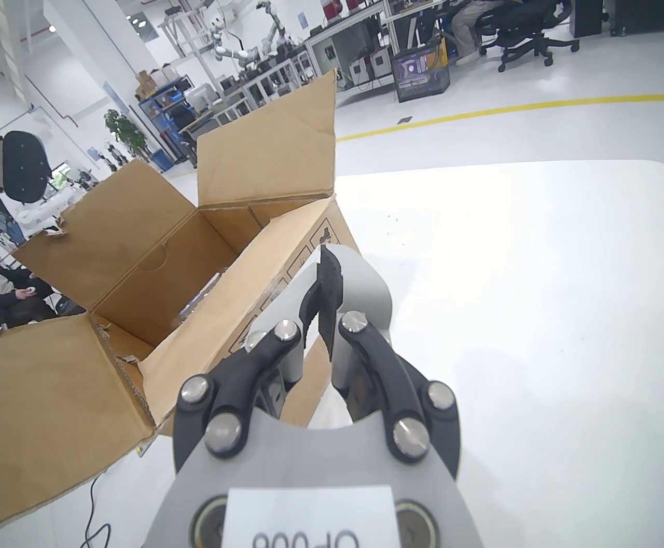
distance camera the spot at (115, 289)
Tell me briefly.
Roughly 36.8 cm.
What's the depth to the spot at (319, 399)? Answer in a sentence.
The depth is 28.4 cm.
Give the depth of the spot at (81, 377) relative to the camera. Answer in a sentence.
I'd estimate 19.4 cm.
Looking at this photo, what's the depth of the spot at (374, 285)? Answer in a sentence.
I'd estimate 8.7 cm.
